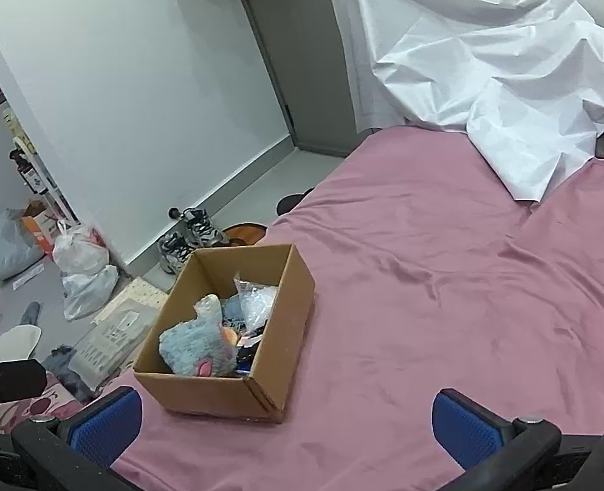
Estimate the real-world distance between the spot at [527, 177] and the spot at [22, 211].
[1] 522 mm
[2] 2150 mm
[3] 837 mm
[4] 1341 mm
[2]
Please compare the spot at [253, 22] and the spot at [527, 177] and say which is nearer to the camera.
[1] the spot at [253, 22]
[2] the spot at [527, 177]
[2]
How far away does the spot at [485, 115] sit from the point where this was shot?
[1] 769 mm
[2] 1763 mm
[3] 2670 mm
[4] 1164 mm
[1]
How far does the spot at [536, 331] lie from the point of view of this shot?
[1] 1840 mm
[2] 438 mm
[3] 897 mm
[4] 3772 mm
[2]
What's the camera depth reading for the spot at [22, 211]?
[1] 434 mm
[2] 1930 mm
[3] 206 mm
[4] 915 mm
[2]
